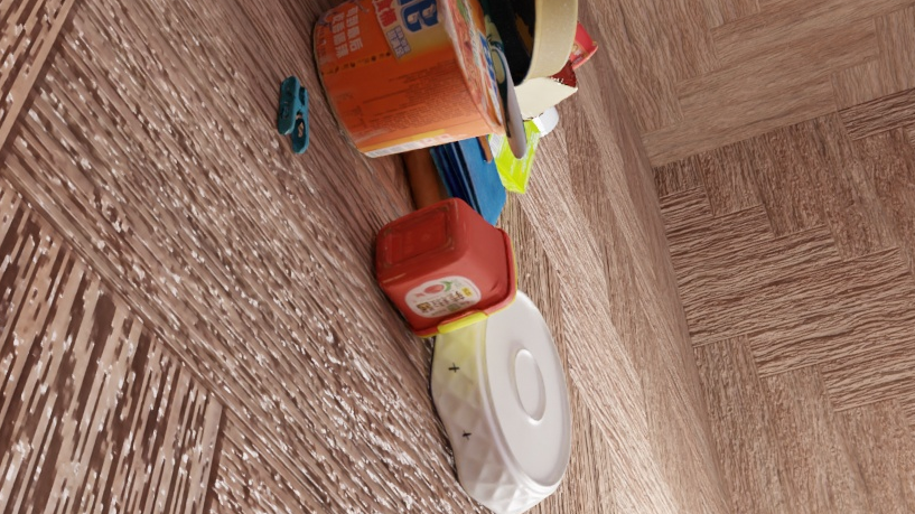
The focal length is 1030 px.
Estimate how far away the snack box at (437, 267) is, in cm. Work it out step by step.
Edge pixels: (384, 293), (509, 237)
Actual size ≈ 10.2 cm
Size in pixels = sqrt((509 - 384)^2 + (293 - 237)^2) = 137 px
Depth = focal length * actual size / size in pixels = 1030 * 10.2 / 137 = 76.7 cm
